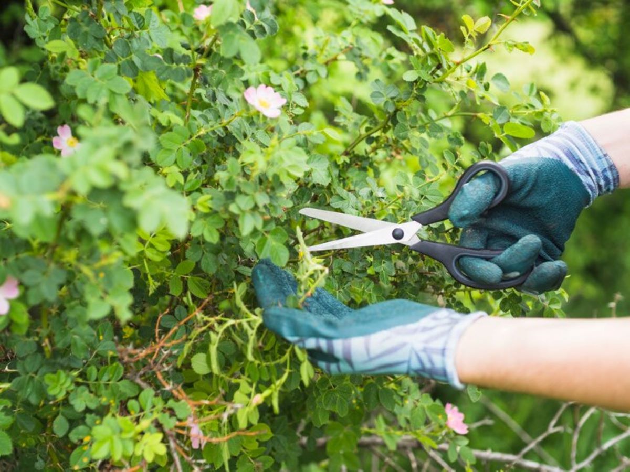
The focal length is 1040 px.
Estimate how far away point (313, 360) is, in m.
0.836
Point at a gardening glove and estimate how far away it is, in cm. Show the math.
Pixel: (363, 331)
Opposite edges: (259, 302), (454, 353)
Span in the image = sqrt((454 - 259)^2 + (353 - 302)^2) = 202 px
True span: about 15.7 cm
Distance = focal length * true span / span in the image = 1040 * 15.7 / 202 = 80.8 cm
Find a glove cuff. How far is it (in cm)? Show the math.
Pixel: (577, 158)
Opposite edges: (544, 138), (618, 182)
Span in the image = sqrt((618 - 544)^2 + (182 - 138)^2) = 86 px
True span: about 8.4 cm
Distance = focal length * true span / span in the image = 1040 * 8.4 / 86 = 101.6 cm
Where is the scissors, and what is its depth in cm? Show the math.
Pixel: (416, 223)
Opposite edges: (299, 211), (529, 270)
Span in the image = sqrt((529 - 299)^2 + (270 - 211)^2) = 237 px
True span: about 21.9 cm
Distance = focal length * true span / span in the image = 1040 * 21.9 / 237 = 96.1 cm
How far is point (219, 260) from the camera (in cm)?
92.0
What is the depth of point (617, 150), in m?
1.019
